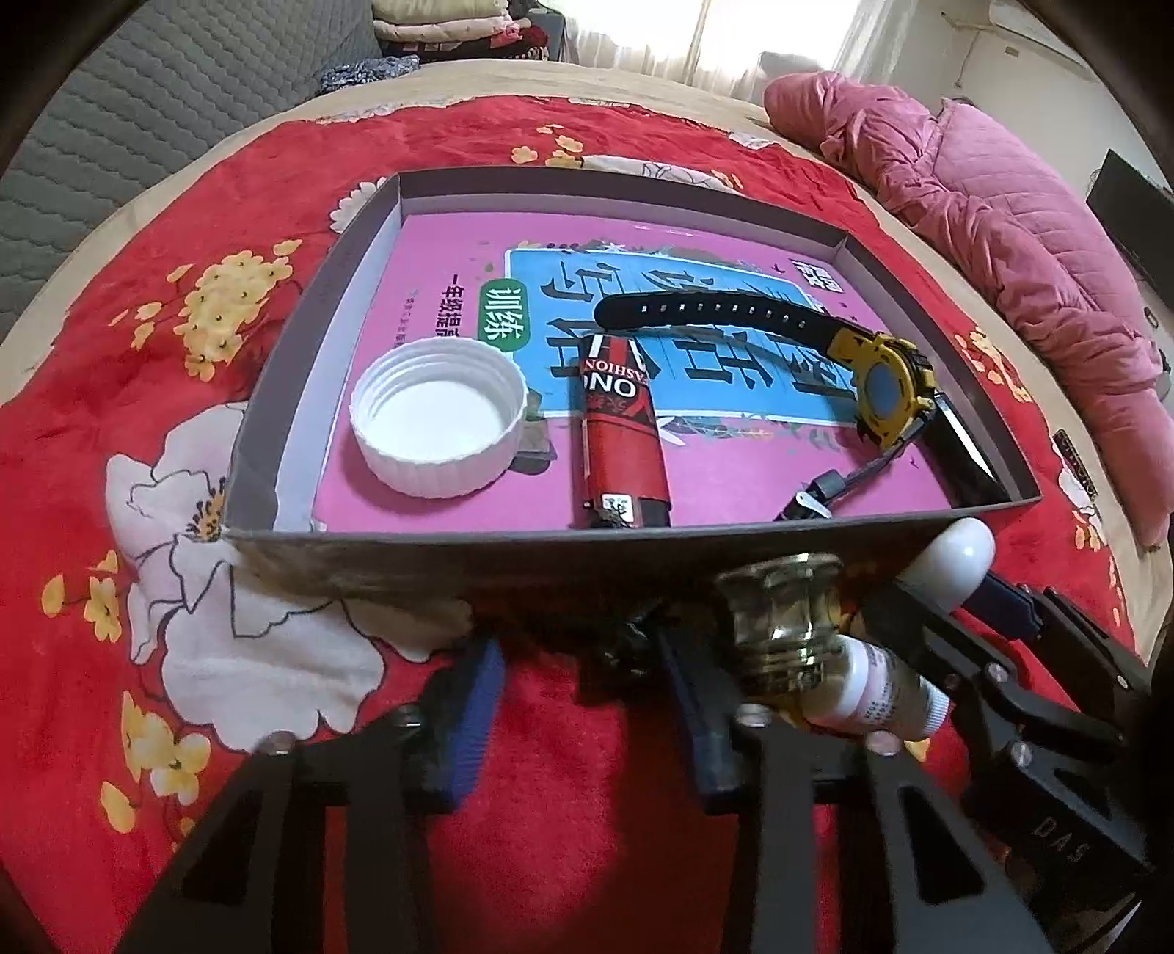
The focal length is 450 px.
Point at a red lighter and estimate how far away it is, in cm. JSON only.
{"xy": [624, 448], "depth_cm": 12.3}
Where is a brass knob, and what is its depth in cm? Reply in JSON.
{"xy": [778, 624], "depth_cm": 9.7}
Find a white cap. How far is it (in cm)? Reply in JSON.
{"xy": [441, 426], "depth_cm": 12.6}
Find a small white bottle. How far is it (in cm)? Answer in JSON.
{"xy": [881, 698], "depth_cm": 9.4}
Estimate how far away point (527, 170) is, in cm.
19.8
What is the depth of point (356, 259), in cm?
15.3
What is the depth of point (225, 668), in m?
0.080
